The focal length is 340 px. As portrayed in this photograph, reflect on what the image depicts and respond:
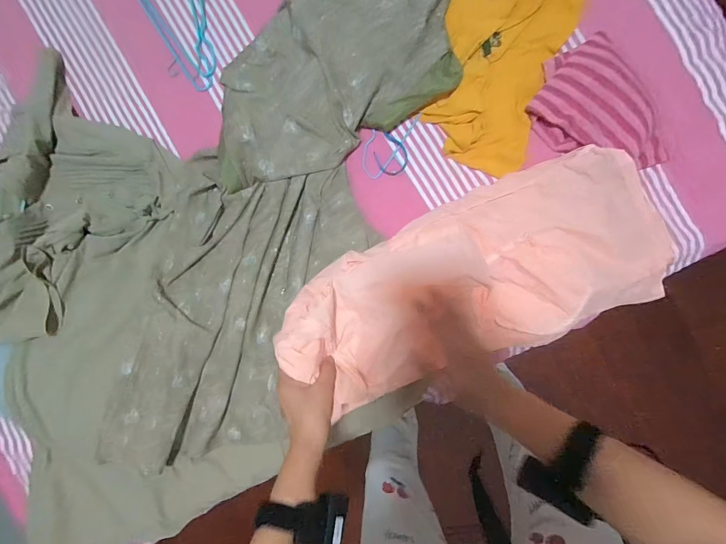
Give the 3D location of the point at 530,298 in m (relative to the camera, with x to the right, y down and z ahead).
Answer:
(0.252, 0.040, 0.506)

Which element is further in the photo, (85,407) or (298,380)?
(85,407)

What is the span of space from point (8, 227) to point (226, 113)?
0.41 m

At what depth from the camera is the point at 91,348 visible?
558 millimetres

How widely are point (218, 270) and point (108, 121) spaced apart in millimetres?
336

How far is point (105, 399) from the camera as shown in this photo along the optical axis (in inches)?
21.26

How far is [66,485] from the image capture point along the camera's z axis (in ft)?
1.84

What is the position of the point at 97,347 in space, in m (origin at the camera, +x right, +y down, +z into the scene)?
(-0.440, 0.125, 0.559)

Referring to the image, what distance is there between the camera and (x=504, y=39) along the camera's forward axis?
0.55 metres

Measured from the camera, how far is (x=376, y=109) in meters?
0.55

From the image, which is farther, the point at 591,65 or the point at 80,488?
the point at 80,488

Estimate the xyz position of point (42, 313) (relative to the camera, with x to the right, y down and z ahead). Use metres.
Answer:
(-0.528, 0.068, 0.553)

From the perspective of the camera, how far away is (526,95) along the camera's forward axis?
0.55 metres

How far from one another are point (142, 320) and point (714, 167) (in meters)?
1.00

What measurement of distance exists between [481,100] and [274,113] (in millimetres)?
336

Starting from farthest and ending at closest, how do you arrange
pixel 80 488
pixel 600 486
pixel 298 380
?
pixel 80 488
pixel 298 380
pixel 600 486

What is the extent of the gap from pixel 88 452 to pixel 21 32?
74.9 centimetres

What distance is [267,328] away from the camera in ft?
1.92

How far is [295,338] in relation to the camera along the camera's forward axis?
42.9 centimetres

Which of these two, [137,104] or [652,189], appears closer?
[652,189]

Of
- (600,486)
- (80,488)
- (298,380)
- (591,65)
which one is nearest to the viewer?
(600,486)

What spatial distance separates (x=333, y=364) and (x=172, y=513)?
442 mm

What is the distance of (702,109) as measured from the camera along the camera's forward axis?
54.9cm
